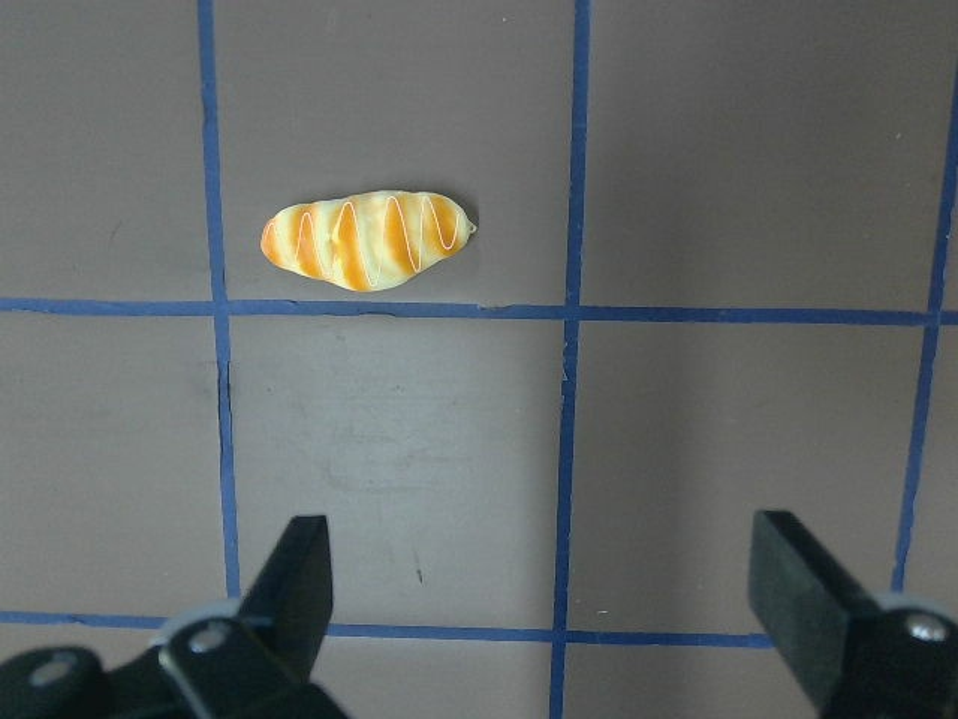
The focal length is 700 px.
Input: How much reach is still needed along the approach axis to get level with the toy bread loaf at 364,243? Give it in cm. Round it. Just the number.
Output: 29
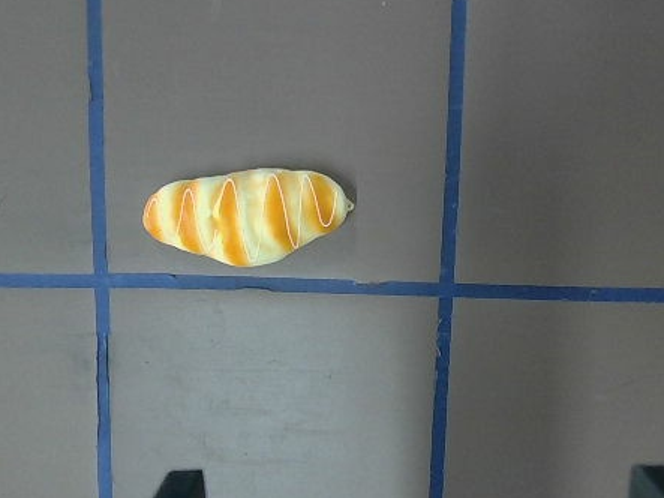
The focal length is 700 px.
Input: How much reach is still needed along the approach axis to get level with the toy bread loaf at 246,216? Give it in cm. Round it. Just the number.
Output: 30
